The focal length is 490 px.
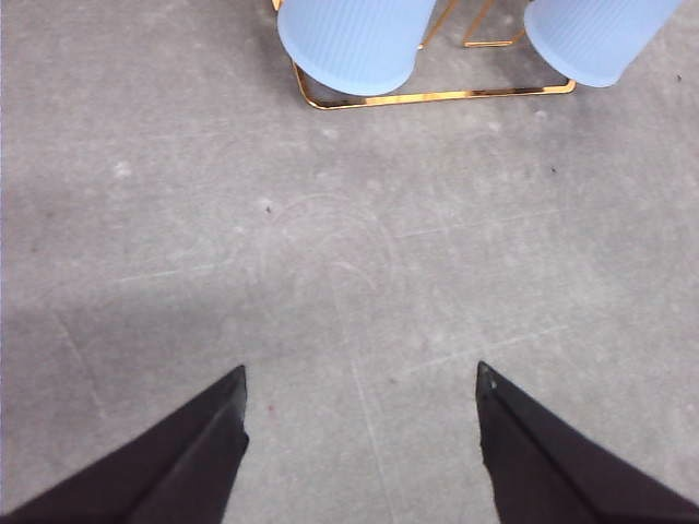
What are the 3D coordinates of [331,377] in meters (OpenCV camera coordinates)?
(-0.018, 0.064, 0.274)

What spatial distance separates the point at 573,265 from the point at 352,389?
18.5cm

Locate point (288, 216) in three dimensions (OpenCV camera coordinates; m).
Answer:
(-0.045, -0.027, 0.296)

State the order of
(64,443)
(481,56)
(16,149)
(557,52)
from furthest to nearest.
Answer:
(481,56) → (557,52) → (16,149) → (64,443)

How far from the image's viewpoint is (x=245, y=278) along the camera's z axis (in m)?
0.28

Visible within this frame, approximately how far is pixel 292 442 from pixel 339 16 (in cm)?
21.8

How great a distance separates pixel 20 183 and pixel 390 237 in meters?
0.20

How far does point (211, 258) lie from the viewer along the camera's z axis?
0.27m

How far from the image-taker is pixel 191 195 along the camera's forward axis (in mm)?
281

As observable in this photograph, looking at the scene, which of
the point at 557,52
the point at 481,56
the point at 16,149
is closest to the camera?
the point at 16,149

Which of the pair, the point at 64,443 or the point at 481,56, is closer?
the point at 64,443

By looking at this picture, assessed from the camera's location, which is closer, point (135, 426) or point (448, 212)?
point (135, 426)

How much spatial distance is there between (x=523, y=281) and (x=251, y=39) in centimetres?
24.0

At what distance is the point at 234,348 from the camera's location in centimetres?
26.2

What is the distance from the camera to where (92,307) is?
9.74 inches

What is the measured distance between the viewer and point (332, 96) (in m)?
0.33

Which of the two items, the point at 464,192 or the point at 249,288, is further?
the point at 464,192

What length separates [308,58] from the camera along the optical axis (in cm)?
27.4

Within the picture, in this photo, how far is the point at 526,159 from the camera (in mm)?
368

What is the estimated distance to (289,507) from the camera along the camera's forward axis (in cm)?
24.7

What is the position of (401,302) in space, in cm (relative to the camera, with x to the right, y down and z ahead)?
(2.3, 2.5, 30.1)

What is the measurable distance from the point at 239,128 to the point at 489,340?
20.3 centimetres

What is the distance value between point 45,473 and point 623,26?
1.271 feet
